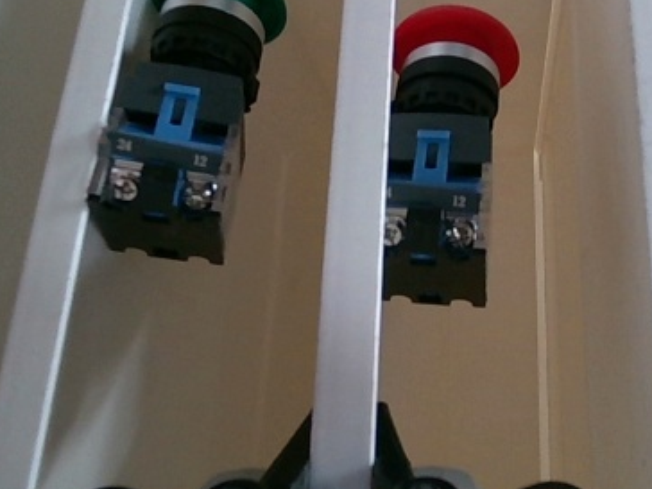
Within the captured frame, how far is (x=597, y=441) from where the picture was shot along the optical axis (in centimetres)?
19.0

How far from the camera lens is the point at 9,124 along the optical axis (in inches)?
8.86

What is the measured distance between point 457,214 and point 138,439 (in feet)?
0.335

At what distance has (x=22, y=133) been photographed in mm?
230

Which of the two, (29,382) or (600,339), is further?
(600,339)

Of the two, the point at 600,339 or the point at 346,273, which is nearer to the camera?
the point at 346,273

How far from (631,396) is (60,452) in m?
0.121

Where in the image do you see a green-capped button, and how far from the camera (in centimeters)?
[214,11], 17.2 centimeters

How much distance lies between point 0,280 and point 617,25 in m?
0.191

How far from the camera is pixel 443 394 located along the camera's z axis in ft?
1.297

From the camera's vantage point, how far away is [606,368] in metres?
0.176

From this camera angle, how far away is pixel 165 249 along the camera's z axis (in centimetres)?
16.6

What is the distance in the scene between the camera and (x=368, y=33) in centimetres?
15.3

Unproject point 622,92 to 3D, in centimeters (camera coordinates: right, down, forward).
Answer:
(7.0, -3.6, 15.6)

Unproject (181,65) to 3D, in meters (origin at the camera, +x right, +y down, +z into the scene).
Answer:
(-0.035, -0.045, 0.173)

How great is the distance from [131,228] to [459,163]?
0.075 m

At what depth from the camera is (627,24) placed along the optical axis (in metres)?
0.149

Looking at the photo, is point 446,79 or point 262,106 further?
point 262,106
